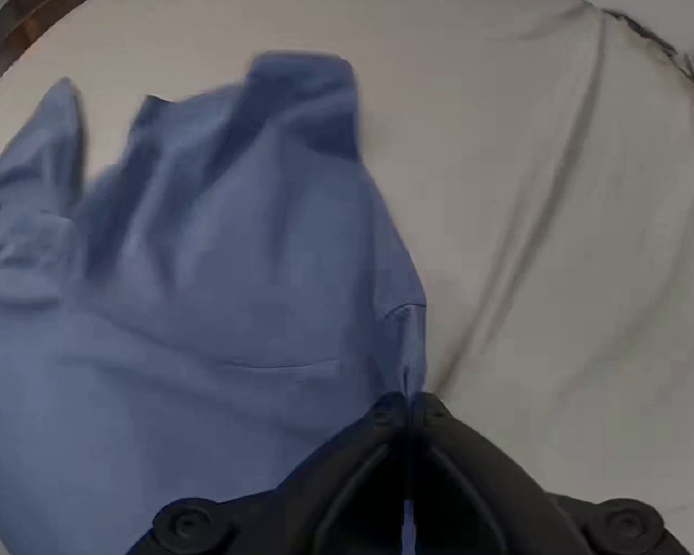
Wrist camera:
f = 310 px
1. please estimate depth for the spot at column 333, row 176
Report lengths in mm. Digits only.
153
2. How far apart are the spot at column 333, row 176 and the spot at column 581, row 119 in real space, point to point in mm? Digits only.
215
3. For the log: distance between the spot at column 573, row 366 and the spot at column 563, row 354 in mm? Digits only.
8
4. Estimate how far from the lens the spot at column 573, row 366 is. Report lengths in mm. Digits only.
117
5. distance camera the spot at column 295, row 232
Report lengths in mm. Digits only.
144
